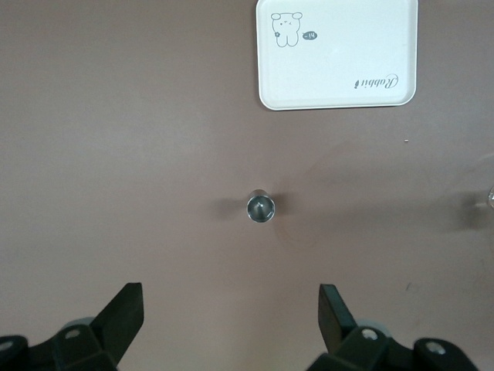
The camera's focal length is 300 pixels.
the cup located at (260, 208) horizontal offset from tool tip:
right: 2.8 cm
forward reach from fingertips to the cup located at (260, 208):
34.5 cm
